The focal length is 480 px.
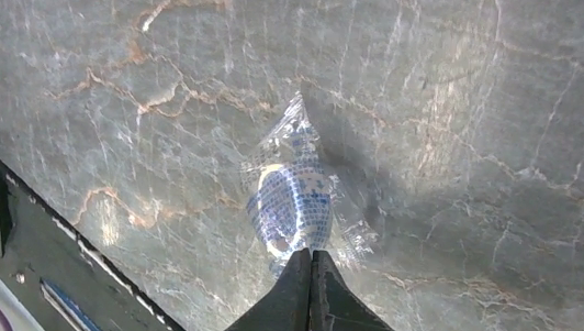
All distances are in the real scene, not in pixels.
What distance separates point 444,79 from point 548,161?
38mm

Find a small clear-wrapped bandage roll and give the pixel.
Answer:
(292, 202)

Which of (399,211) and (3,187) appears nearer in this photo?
(399,211)

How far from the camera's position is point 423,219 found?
6.12 inches

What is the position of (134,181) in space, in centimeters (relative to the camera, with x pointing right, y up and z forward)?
(-8.5, -0.9, 26.3)

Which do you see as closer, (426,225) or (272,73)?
(426,225)

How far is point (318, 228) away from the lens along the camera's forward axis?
159 millimetres

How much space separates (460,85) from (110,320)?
10.87 inches

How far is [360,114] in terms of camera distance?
0.164 m

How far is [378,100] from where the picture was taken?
15.8 cm

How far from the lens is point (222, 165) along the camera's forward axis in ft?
0.703

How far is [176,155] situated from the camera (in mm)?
235

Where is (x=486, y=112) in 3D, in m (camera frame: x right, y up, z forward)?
(0.057, 0.015, 0.137)

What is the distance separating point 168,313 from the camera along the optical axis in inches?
10.56

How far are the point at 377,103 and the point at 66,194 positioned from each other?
9.50 inches

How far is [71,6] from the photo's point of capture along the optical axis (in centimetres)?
26.7

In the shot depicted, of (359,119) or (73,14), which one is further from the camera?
(73,14)

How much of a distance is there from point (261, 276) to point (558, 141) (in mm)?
134
